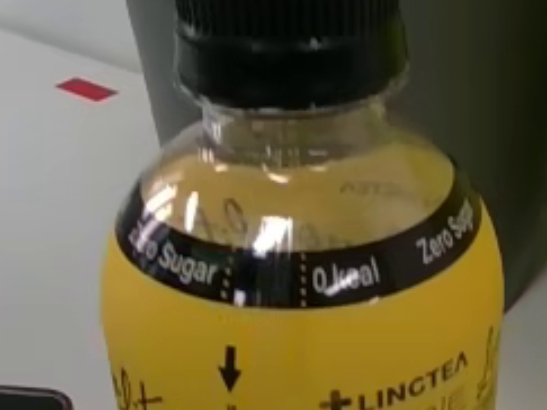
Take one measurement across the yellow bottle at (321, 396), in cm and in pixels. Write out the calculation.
Physical size ≈ 5.7 cm
Endpoints: (115, 396), (494, 396)
Apparent size = 494 - 115 = 379 px
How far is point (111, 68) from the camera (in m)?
0.625
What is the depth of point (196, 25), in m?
0.110
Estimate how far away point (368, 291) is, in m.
0.113
